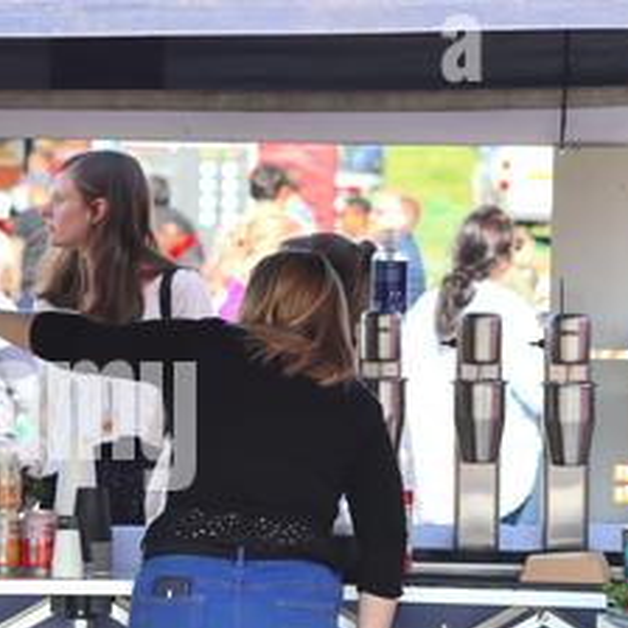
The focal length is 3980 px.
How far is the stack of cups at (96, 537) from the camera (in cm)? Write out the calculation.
Endpoints: (88, 487), (101, 577)
Physical span ≈ 22.4 cm
Apparent span = √((101 − 88)² + (577 − 487)²) = 91 px
Distance from the camera = focal length × physical span ÷ apparent span = 3980 × 22.4 ÷ 91 = 979.7 cm
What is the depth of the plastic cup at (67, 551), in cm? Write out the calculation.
Endpoints: (67, 528), (67, 579)
Physical span ≈ 12.3 cm
Apparent span = 579 − 528 = 51 px
Distance from the camera = focal length × physical span ÷ apparent span = 3980 × 12.3 ÷ 51 = 959.9 cm
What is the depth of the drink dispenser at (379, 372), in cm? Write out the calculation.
Endpoints: (389, 312), (396, 449)
Physical span ≈ 35.6 cm
Apparent span = √((396 − 389)² + (449 − 312)²) = 137 px
Distance from the camera = focal length × physical span ÷ apparent span = 3980 × 35.6 ÷ 137 = 1034.2 cm
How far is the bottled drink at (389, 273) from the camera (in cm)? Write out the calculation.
Endpoints: (389, 248), (388, 313)
Physical span ≈ 17.1 cm
Apparent span = √((389 − 388)² + (313 − 248)²) = 65 px
Distance from the camera = focal length × physical span ÷ apparent span = 3980 × 17.1 ÷ 65 = 1047.0 cm
